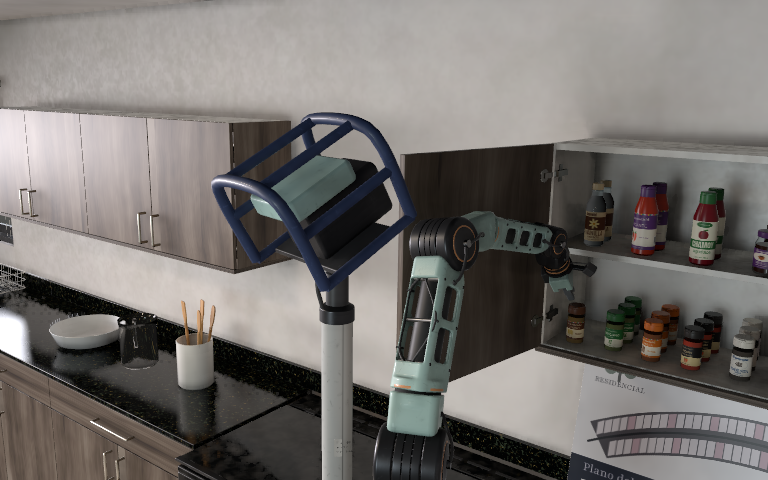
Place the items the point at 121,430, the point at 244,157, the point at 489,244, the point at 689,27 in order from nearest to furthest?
1. the point at 489,244
2. the point at 689,27
3. the point at 244,157
4. the point at 121,430

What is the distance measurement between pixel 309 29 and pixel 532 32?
36.59 inches

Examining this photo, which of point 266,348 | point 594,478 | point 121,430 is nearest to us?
point 594,478

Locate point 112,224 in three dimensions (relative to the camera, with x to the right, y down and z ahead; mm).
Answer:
(-1219, -70, 3139)

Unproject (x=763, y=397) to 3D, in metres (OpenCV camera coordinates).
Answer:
(0.880, 0.365, 1.621)

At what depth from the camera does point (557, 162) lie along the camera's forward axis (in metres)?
1.848

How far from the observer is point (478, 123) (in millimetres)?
2296

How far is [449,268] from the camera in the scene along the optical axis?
4.292 ft

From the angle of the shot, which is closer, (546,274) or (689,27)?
(546,274)

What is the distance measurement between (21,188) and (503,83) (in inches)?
104.38

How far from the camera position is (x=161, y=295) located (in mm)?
3555

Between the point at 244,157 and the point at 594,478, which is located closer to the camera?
the point at 594,478

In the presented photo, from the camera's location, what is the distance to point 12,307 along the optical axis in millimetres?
3991

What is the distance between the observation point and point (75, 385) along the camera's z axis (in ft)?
9.764

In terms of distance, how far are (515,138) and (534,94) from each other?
5.87 inches

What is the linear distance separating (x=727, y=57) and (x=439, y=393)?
4.019 ft

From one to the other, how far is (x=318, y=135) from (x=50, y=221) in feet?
5.315

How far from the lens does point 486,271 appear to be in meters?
1.705

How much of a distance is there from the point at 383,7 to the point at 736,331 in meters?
1.534

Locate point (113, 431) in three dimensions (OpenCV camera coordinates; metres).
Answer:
(-1.112, 0.787, 2.874)

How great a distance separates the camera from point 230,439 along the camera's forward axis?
2548 millimetres

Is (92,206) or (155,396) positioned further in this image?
(92,206)

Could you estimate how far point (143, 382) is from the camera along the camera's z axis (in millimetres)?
3016
